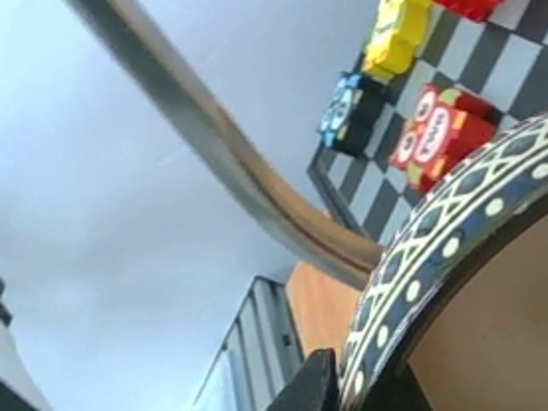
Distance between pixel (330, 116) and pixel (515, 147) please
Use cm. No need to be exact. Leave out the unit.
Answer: 50
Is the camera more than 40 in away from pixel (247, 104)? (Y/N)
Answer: N.
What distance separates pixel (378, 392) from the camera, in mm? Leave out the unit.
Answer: 110
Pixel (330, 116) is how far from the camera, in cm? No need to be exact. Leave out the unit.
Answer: 61
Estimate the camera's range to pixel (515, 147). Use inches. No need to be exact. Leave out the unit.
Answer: 5
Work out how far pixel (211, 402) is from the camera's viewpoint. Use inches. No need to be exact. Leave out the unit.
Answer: 30
